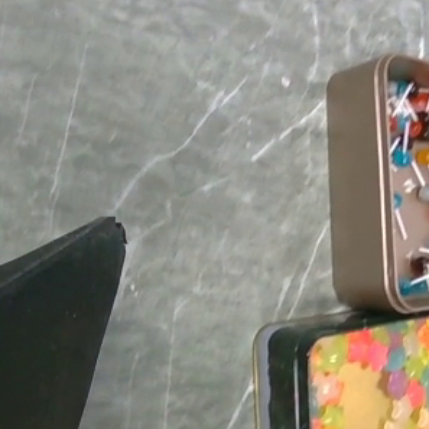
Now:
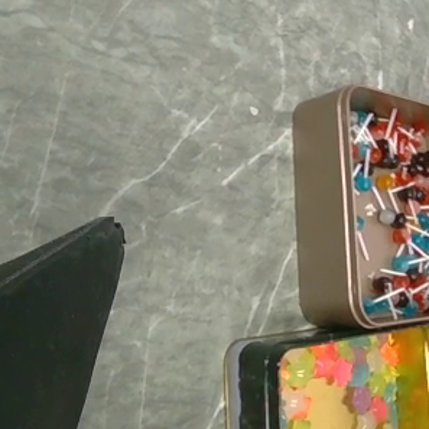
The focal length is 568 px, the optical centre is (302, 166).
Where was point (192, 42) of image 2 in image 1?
[220, 9]
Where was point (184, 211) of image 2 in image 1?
[211, 189]
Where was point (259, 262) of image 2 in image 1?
[290, 241]
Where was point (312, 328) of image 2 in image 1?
[346, 311]
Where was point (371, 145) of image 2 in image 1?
[411, 117]
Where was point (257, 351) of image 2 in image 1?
[287, 338]
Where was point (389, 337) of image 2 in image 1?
[427, 320]
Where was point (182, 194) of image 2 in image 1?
[209, 171]
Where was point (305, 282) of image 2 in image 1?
[339, 262]
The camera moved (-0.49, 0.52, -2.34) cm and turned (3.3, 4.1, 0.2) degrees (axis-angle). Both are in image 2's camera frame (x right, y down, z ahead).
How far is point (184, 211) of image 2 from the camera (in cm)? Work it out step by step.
Same point in image 1: (211, 189)
Lens distortion: small
Without the rotation = (211, 189) rotated by (-3.3, -4.1, -0.2) degrees = (168, 223)
Parallax in x = 168 − 184 = -16 px
Pixels from centre = 168 − 302 = -134 px
Depth = (focal length × move right − pixels from centre × move ahead) ÷ parallax = (568 × (-0.49) − (-134) × (-2.34)) ÷ (-16) = (-278.32 − 313.56) ÷ (-16) = -591.88 ÷ (-16) = 37.0 cm
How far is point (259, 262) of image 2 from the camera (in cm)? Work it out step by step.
Same point in image 1: (290, 241)
Lens distortion: small
Without the rotation = (290, 241) rotated by (-3.3, -4.1, -0.2) degrees = (249, 275)
Parallax in y = 275 − 262 = 13 px
Pixels from centre = 275 − 166 = 109 px
Depth = (focal length × move down − pixels from centre × move ahead) ÷ parallax = (568 × 0.52 − 109 × (-2.34)) ÷ 13 = (295.36 − (-255.06)) ÷ 13 = 550.42 ÷ 13 = 42.3 cm
